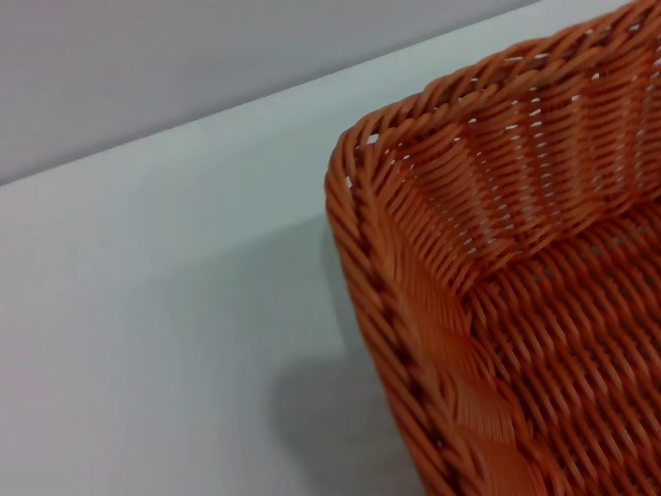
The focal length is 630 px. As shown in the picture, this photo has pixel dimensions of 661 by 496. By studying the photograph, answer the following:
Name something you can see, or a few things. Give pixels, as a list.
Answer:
- orange basket [517,279]

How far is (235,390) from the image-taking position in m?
0.348

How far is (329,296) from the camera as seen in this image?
1.200ft

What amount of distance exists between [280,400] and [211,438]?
1.63 inches

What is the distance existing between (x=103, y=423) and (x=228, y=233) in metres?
0.130

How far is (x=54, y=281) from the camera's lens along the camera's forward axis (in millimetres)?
394

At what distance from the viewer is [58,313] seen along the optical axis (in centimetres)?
38.4

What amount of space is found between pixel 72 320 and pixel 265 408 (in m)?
0.133

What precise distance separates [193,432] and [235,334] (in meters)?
0.058

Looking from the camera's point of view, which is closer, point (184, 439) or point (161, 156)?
point (184, 439)

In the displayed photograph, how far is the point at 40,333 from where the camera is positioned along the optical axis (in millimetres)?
380

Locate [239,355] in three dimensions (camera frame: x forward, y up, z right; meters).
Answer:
(0.357, -0.060, -0.048)

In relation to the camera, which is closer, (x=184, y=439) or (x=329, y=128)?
(x=184, y=439)

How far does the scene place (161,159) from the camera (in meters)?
0.420

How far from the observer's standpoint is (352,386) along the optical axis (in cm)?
34.0

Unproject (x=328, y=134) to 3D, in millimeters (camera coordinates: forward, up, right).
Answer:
(411, 76, 3)

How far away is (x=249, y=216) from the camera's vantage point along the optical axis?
1.295 ft
